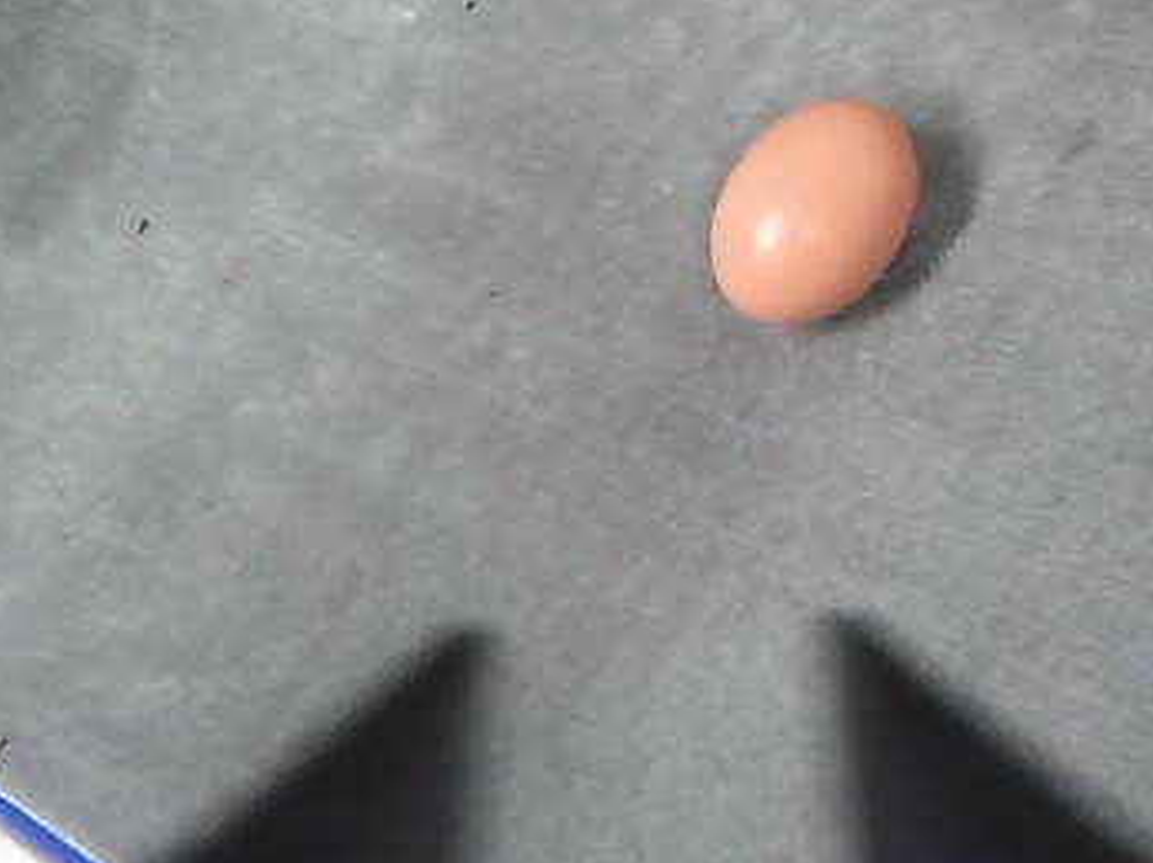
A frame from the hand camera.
- For a two-finger grasp, how wide is the egg located at 821,211 (centimetres)? Leave out the unit.
= 4.2
- Please tell me the depth of the egg located at 821,211 as seen from the camera. Measure in centimetres. Leave out the unit.
= 33.9
